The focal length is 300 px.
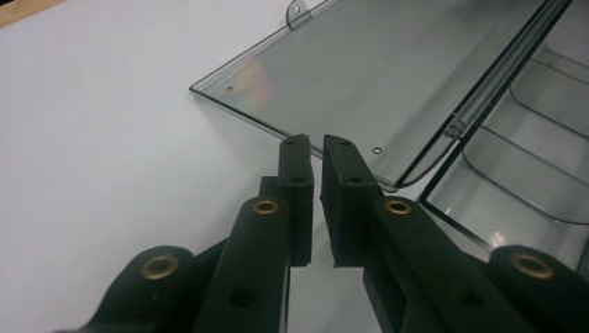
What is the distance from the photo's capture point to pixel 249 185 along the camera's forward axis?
14.0 centimetres

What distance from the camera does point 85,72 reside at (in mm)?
176

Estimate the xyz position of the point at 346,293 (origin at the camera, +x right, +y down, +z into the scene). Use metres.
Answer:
(0.020, 0.049, 0.117)

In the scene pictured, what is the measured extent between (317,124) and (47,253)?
5.21 inches

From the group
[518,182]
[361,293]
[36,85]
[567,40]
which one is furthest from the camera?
[567,40]

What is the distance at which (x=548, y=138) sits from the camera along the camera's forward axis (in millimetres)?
155

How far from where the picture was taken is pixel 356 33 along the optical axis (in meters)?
0.200

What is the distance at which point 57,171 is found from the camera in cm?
14.2

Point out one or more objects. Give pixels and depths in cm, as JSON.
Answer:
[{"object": "lid", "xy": [388, 77], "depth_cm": 17.8}]

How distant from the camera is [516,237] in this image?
12.7 cm

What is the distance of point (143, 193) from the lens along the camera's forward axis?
0.137 m

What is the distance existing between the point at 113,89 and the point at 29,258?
0.095m

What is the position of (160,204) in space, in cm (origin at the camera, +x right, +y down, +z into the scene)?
(-6.0, 1.7, 13.4)

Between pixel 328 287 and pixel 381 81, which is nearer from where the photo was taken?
pixel 328 287

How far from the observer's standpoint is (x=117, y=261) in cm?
12.1

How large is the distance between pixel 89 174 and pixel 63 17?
0.135 meters

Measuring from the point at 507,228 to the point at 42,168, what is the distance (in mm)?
214

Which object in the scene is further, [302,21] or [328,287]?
[302,21]
